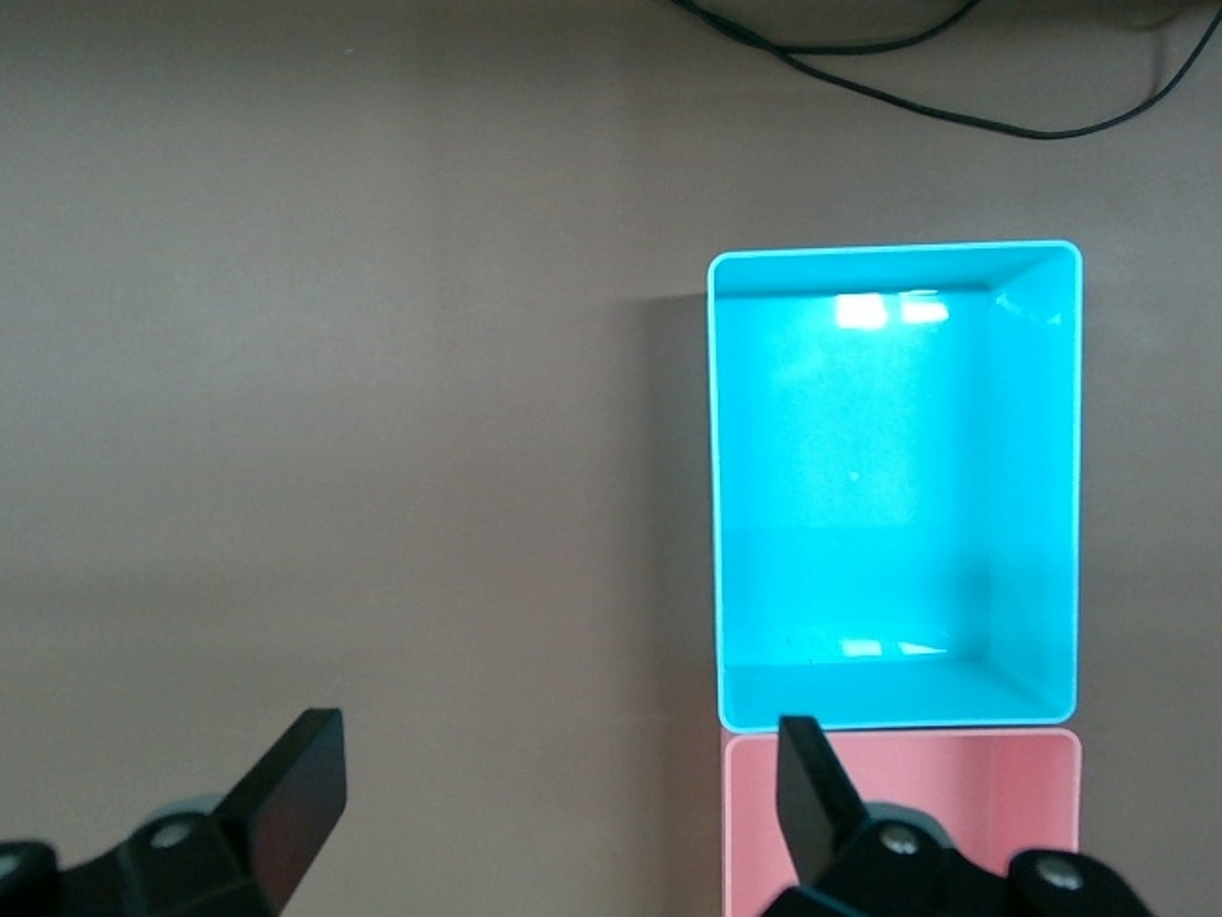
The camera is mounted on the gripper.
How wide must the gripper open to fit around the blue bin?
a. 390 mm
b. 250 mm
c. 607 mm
b
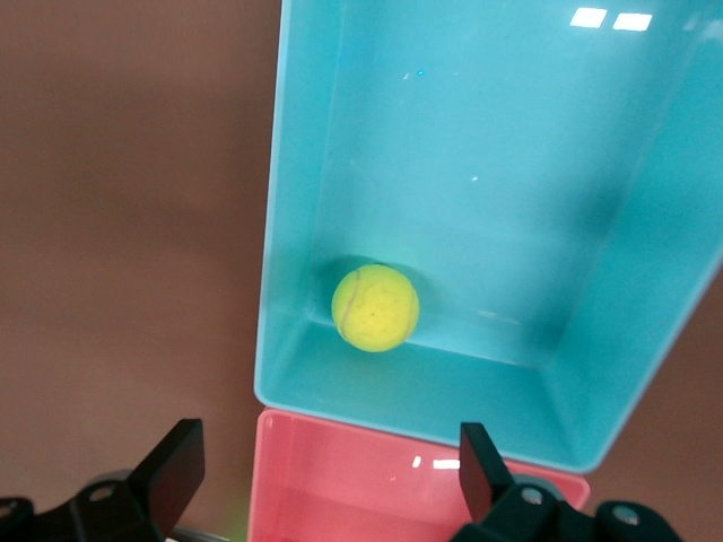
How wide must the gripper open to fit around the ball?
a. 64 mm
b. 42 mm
a
